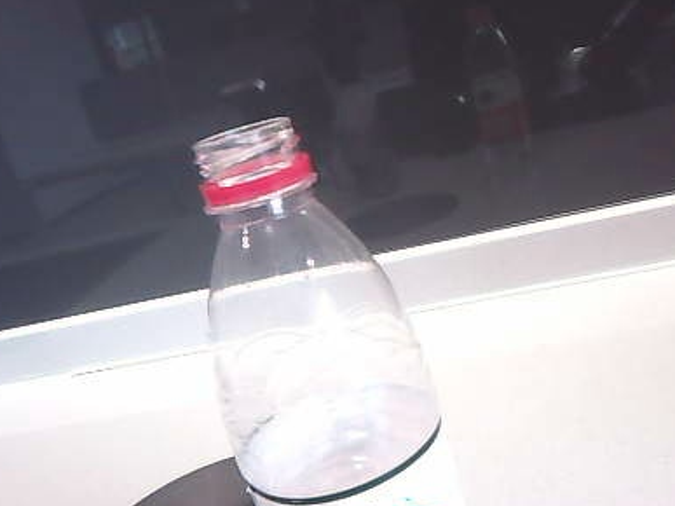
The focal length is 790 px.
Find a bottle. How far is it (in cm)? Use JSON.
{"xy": [323, 382], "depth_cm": 22.1}
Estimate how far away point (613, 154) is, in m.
0.670
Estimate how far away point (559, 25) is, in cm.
64.0
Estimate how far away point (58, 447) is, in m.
0.622
